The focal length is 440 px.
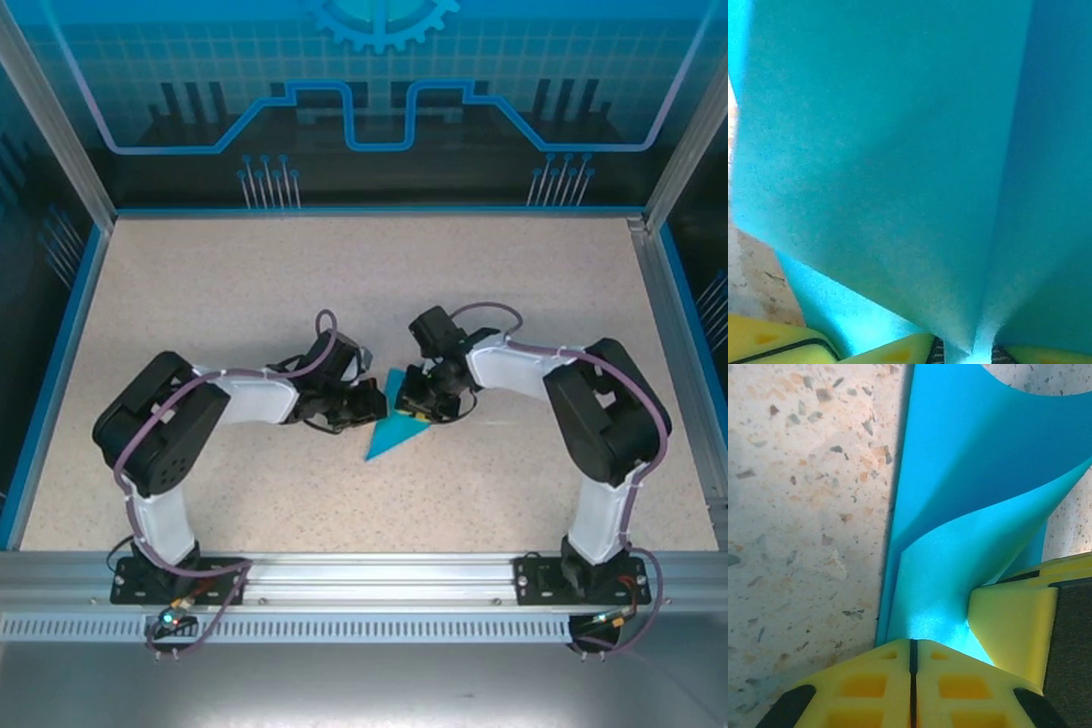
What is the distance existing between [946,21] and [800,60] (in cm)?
3.0

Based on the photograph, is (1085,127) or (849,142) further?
(849,142)

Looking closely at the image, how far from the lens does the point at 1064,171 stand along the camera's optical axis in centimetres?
6.2

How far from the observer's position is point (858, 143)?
0.265 feet

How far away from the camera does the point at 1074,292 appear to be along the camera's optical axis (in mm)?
70

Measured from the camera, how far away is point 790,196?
98 millimetres

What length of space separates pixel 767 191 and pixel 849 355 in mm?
48

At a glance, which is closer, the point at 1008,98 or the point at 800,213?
the point at 1008,98

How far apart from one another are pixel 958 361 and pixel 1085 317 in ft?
0.112

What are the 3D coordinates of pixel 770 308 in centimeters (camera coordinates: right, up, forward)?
(-3.8, -3.5, 12.6)

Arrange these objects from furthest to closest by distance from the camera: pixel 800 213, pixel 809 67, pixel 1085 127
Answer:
1. pixel 800 213
2. pixel 809 67
3. pixel 1085 127

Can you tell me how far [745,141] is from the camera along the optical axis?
0.098 meters

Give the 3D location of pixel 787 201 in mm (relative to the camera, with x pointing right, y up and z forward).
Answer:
(-26, -4, 100)

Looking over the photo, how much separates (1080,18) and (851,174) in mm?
50

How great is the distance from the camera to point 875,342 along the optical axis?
0.107m

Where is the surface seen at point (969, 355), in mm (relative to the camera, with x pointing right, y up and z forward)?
(13, -37, 91)

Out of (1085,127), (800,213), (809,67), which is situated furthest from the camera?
(800,213)

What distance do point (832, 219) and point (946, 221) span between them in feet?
0.091

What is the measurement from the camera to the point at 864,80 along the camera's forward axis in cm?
7.4

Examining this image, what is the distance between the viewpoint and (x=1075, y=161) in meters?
0.061

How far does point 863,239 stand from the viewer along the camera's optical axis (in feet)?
0.301
